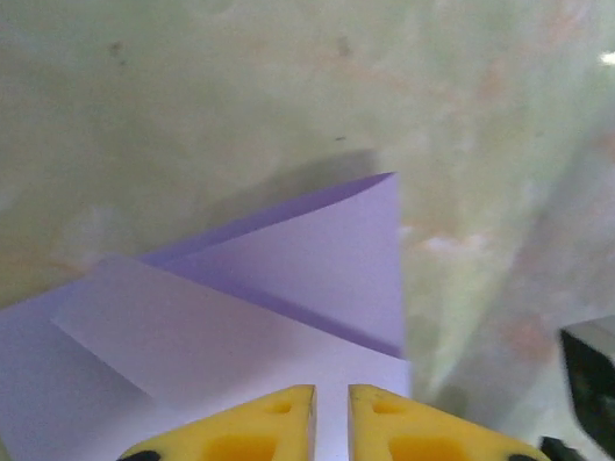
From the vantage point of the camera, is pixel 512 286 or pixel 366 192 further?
pixel 512 286

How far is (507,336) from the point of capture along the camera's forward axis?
0.647 ft

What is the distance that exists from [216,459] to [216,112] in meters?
0.064

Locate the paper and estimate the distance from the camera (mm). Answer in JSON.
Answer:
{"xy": [305, 272], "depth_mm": 114}

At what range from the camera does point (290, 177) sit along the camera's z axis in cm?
10.8

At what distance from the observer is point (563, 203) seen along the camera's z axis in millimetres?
206

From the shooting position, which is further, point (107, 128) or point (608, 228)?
point (608, 228)

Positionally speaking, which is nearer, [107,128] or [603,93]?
[107,128]

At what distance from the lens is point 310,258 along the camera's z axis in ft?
0.377

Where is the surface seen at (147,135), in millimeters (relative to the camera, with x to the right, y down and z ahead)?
(-30, -18, 86)

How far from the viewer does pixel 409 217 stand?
138 millimetres

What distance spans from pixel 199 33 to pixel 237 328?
62mm

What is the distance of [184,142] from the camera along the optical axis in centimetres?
9.1

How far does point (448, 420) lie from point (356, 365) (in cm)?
6.1

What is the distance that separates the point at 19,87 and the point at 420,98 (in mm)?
98

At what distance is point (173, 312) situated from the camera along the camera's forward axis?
3.68 inches

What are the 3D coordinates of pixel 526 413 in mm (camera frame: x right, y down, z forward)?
(113, 95, 229)

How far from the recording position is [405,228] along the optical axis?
13.8 cm
